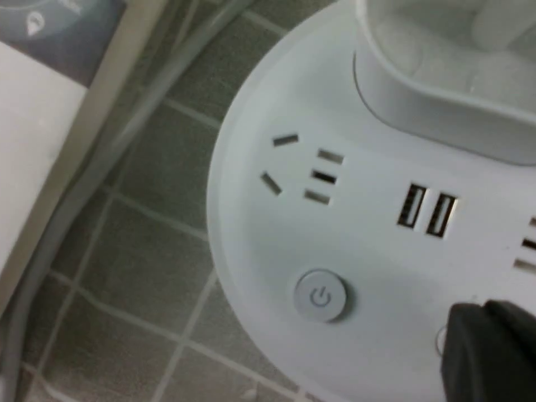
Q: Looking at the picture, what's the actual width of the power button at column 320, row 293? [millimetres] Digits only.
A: 15
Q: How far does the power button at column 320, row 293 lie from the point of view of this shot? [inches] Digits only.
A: 5.9
